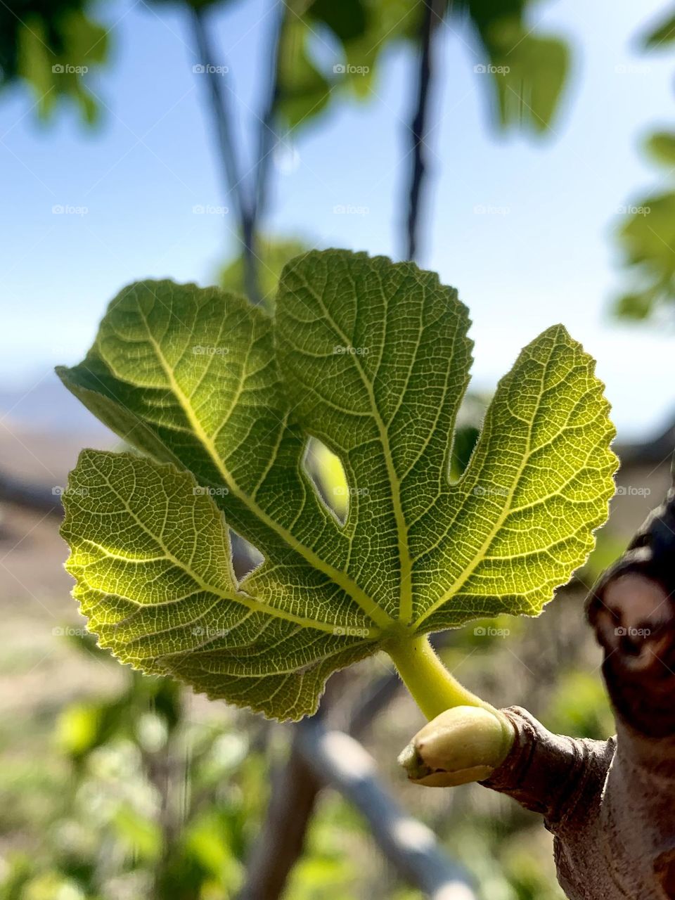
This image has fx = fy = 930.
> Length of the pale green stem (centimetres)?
1.4
